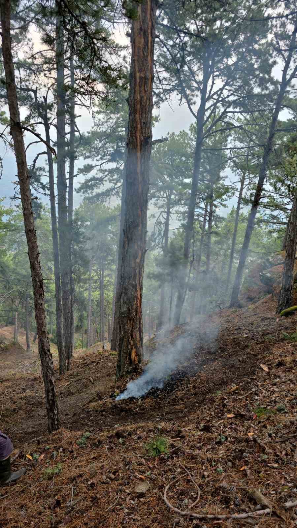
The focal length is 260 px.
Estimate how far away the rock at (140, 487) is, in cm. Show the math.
Edges: (134, 487), (149, 487)
True size ≈ 15.2 cm
Size in pixels = 149 − 134 = 15 px
Depth = focal length × true size / size in pixels = 260 × 15.2 / 15 = 263.5 cm
